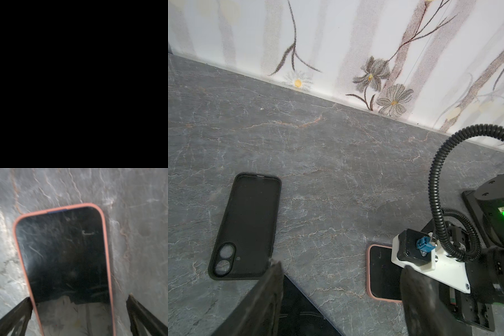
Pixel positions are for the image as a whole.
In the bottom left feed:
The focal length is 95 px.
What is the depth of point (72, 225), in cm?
7.8
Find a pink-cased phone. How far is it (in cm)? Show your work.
Location: (62, 255)
Edges: (24, 277), (110, 268)
Size in the image = √((110 − 24)² + (277 − 268)²) = 86 px
Physical size ≈ 7.8 cm
Depth = focal length × physical size / size in the image = 95 × 7.8 / 86 = 8.6 cm
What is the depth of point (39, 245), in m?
0.079
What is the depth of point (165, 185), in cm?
8.8
